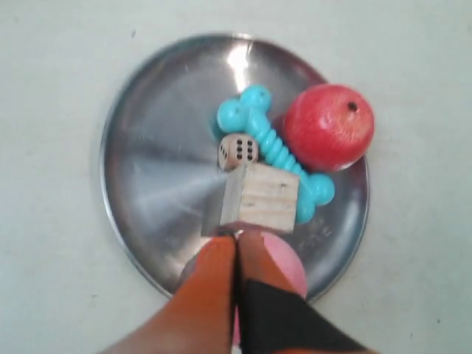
Which object has the smaller footprint in reality, the plain wooden block near <261, 192> or the small die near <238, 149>?
The small die.

To get to the plain wooden block near <261, 192>, must the plate near <163, 181> move right or left in the picture?
Right.

The plate near <163, 181>: which way does the small die have to move to get there, right or left?
Left.

